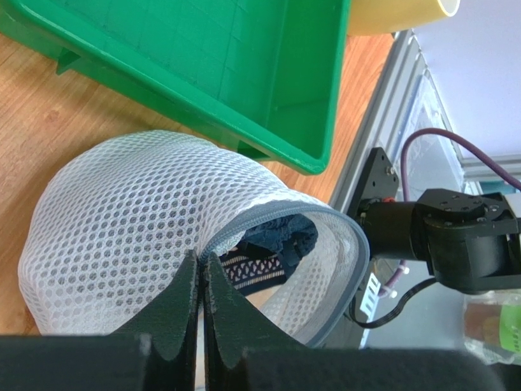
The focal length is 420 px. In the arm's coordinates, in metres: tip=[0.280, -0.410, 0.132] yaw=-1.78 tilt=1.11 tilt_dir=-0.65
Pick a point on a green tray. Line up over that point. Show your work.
Green tray: at (221, 62)
Going straight down, the gripper lands at: (165, 259)
Error right in the picture ≈ 0.117 m
Error up in the picture ≈ 0.147 m
Picture right, in the arm's axes = (cos(yaw), sin(yaw)) = (cos(-1.78), sin(-1.78)) = (-0.208, -0.978)
Picture up, in the arm's axes = (-sin(yaw), cos(yaw)) = (0.978, -0.208)
Move = error right * picture right + error up * picture up = 0.117 * (-0.208, -0.978) + 0.147 * (0.978, -0.208) = (0.119, -0.145) m
New position = tip + move = (0.280, -0.410) + (0.119, -0.145) = (0.399, -0.555) m
Length of the move = sqrt(0.119^2 + (-0.145)^2) = 0.188 m
Lined up already (within 0.02 m)? 0.188 >= 0.02, so no
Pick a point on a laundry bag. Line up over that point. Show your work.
Laundry bag: at (116, 234)
Going straight down, the gripper lands at: (165, 259)
Error right in the picture ≈ -0.012 m
Error up in the picture ≈ 0.010 m
Picture right, in the arm's axes = (cos(yaw), sin(yaw)) = (cos(-1.78), sin(-1.78)) = (-0.208, -0.978)
Picture up, in the arm's axes = (-sin(yaw), cos(yaw)) = (0.978, -0.208)
Move = error right * picture right + error up * picture up = -0.012 * (-0.208, -0.978) + 0.010 * (0.978, -0.208) = (0.012, 0.010) m
New position = tip + move = (0.280, -0.410) + (0.012, 0.010) = (0.292, -0.400) m
Length of the move = sqrt(0.012^2 + 0.010^2) = 0.016 m
Lined up already (within 0.02 m)? 0.016 < 0.02, so yes
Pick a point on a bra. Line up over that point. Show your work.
Bra: at (278, 232)
Going straight down, the gripper lands at: (165, 259)
Error right in the picture ≈ 0.043 m
Error up in the picture ≈ 0.012 m
Picture right, in the arm's axes = (cos(yaw), sin(yaw)) = (cos(-1.78), sin(-1.78)) = (-0.208, -0.978)
Picture up, in the arm's axes = (-sin(yaw), cos(yaw)) = (0.978, -0.208)
Move = error right * picture right + error up * picture up = 0.043 * (-0.208, -0.978) + 0.012 * (0.978, -0.208) = (0.003, -0.045) m
New position = tip + move = (0.280, -0.410) + (0.003, -0.045) = (0.283, -0.455) m
Length of the move = sqrt(0.003^2 + (-0.045)^2) = 0.045 m
Lined up already (within 0.02 m)? 0.045 >= 0.02, so no
